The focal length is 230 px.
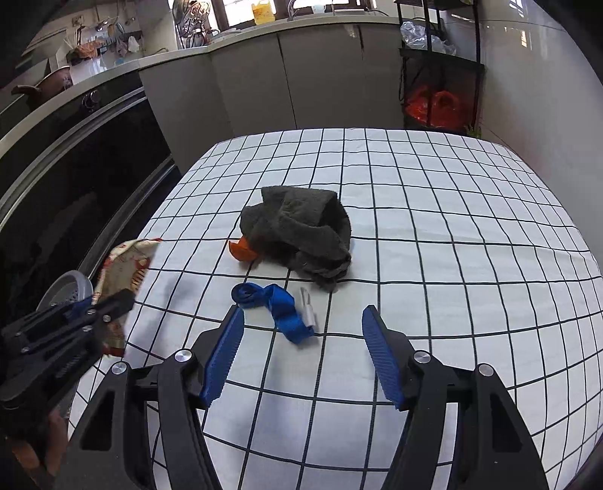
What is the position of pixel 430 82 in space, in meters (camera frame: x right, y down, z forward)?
(0.563, -0.772, 0.689)

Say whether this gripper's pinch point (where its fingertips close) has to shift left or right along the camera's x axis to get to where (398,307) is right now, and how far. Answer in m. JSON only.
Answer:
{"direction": "right", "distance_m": 0.072}

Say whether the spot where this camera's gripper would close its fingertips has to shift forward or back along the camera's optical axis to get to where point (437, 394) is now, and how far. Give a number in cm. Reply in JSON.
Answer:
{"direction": "back", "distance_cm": 7.5}

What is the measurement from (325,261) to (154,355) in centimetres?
17.4

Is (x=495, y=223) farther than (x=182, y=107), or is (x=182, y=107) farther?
(x=182, y=107)

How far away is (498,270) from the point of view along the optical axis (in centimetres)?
16.1

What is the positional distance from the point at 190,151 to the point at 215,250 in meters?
0.783

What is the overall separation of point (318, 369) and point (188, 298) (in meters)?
0.139

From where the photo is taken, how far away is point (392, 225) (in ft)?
0.713

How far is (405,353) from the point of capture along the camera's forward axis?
7.8cm

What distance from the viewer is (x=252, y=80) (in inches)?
33.82

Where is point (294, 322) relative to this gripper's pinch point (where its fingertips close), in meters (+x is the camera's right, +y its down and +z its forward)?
(-0.007, 0.006, 0.018)

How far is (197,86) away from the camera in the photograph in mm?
732

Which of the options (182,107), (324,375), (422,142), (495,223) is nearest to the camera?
(324,375)

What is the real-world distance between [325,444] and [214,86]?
128.5 centimetres

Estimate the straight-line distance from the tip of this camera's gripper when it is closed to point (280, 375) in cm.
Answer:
5.1

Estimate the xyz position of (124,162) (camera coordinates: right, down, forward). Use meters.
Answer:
(-0.528, -0.280, 0.492)

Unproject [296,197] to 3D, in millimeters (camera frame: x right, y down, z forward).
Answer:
(-5, -45, 172)

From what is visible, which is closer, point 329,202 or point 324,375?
point 324,375

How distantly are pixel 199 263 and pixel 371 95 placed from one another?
105.3 centimetres

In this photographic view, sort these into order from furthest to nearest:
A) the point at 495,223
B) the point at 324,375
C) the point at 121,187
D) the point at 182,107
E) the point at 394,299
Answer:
the point at 182,107 > the point at 121,187 > the point at 495,223 > the point at 394,299 > the point at 324,375

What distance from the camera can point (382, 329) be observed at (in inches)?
3.65

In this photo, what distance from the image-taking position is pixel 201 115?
0.812 metres

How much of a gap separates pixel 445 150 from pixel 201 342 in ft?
1.382

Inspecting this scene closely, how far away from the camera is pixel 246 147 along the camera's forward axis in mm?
403

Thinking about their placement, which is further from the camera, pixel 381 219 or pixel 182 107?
pixel 182 107

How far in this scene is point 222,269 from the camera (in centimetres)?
21.8
